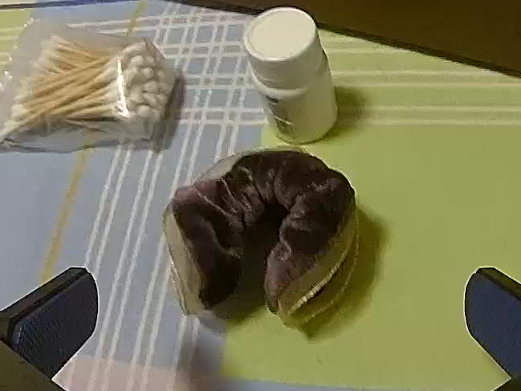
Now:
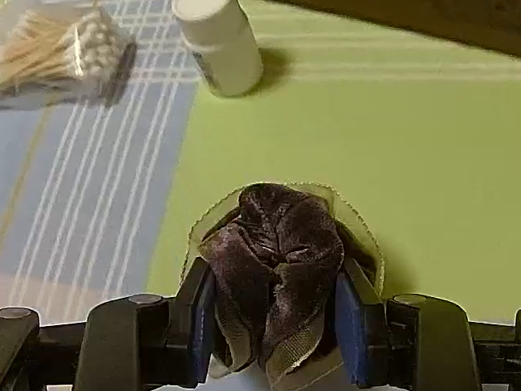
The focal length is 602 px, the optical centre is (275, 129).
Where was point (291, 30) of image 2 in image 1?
[365, 67]
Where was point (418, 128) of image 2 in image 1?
[515, 180]
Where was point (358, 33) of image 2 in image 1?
[439, 70]
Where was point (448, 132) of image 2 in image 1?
out of view
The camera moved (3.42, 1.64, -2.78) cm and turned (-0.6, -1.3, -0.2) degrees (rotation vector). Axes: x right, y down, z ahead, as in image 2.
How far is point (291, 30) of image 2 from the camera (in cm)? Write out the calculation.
Match in image 1: (365, 67)
Lens distortion: small
With the camera's turn undone = (365, 67) rotated by (0.6, 1.3, 0.2) degrees = (379, 61)
Parallax in x = 379 - 291 = 88 px
Pixels from centre = 379 - 275 = 104 px
Depth = (focal length * move right - pixels from centre * move ahead) / parallax = (602 * 3.42 - 104 * (-2.78)) / 88 = (2058.84 - (-289.12)) / 88 = 2347.96 / 88 = 26.7 cm
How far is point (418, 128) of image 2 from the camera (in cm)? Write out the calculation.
Match in image 1: (515, 180)
Lens distortion: too large to triangulate
Depth ~ 22.7 cm
